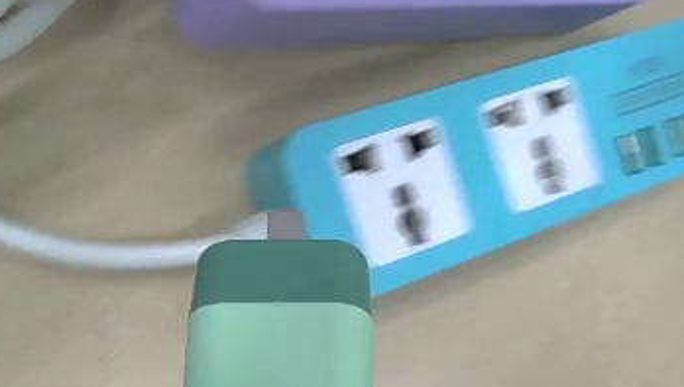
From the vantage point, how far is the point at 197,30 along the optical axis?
20.5 centimetres

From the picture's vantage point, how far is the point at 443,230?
23.4cm

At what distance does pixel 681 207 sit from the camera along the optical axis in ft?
1.03

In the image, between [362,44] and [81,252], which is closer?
[81,252]

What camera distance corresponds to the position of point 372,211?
0.23 metres

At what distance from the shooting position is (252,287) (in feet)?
0.39

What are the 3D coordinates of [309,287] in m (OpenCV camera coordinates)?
(-0.005, 0.014, 0.120)

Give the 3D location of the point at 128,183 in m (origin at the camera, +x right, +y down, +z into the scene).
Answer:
(-0.058, -0.002, 0.231)

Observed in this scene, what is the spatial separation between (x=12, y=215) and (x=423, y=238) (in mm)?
108

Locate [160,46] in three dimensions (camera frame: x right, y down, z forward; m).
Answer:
(-0.050, -0.040, 0.240)

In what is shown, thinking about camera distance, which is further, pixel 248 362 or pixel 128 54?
pixel 128 54

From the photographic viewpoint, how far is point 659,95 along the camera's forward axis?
0.27 m

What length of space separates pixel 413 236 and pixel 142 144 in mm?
78

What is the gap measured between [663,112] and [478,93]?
0.07 m

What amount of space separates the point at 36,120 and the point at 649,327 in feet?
0.71

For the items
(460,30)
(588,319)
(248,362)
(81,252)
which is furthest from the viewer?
(588,319)

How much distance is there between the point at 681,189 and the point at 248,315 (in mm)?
242

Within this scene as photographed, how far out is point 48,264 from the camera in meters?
0.22

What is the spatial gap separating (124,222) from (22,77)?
4.5 centimetres

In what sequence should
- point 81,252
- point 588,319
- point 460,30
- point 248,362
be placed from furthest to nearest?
point 588,319 > point 460,30 > point 81,252 > point 248,362

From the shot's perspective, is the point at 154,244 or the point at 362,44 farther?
the point at 362,44

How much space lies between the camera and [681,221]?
0.31 metres

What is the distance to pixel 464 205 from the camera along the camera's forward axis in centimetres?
23.8
